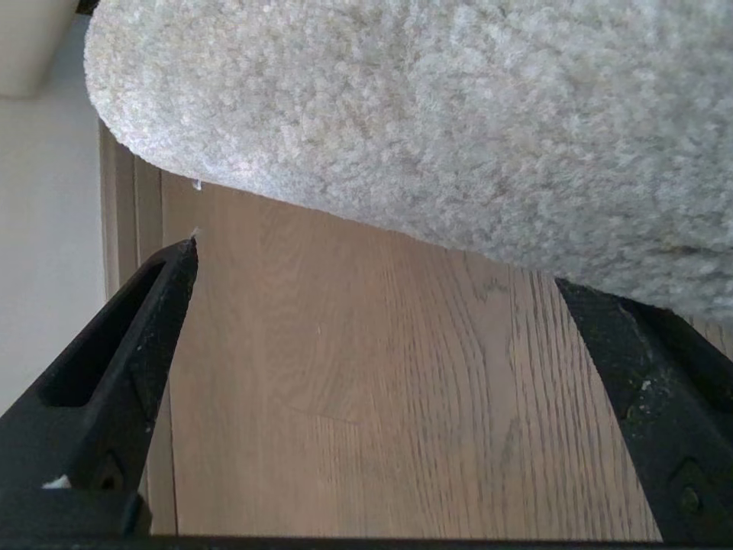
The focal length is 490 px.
At what distance from the camera does the bare floor @ (371, 397) appear (cm)? Just the number.
35.2

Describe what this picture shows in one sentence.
A fuzzy light grey object fills the top of the view, with black gripper fingers at both sides, a brown wood-grain surface below and a pale wall on the left.

Where along the depth axis is the spot at pixel (35, 460), counting from the camera (cm)? Just the number.
6.2

Where along the depth axis is the spot at pixel (699, 414), counting from the camera (cm)? Just the number.
7.5

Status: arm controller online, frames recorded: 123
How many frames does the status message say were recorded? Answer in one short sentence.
The status message says 123 frames were recorded.

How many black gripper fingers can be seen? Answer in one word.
Two

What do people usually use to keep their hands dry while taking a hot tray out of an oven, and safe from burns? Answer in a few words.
A pair of oven mitts

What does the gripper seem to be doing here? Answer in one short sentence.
It seems to be reaching toward or handling a soft, fuzzy, light grey item above a wooden floor.

